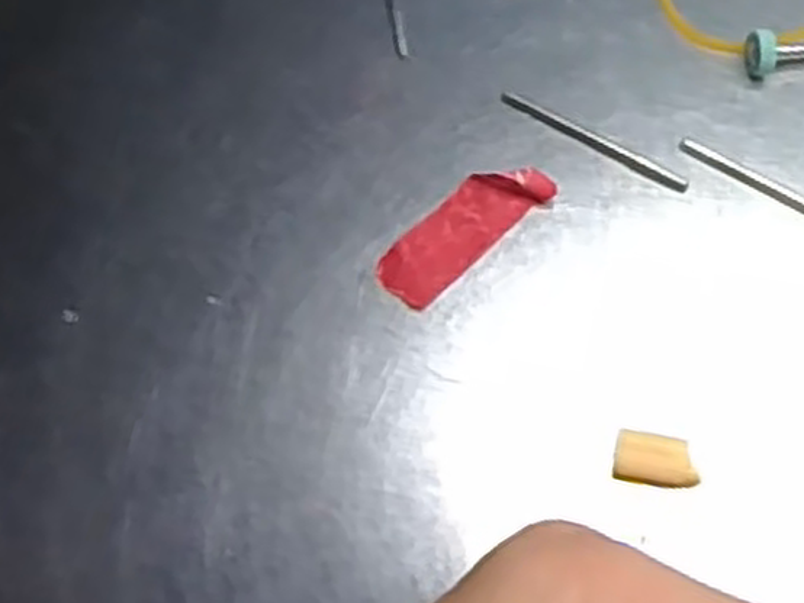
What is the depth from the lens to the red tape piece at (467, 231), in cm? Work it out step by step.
Edge pixels: (390, 294), (535, 170)
True span across the view ≈ 3.8 cm
Apparent span = √((535 - 390)² + (294 - 170)²) = 191 px
Focal length ≈ 1080 px
Depth = focal length × true span / apparent span = 1080 × 3.8 / 191 = 21.5 cm
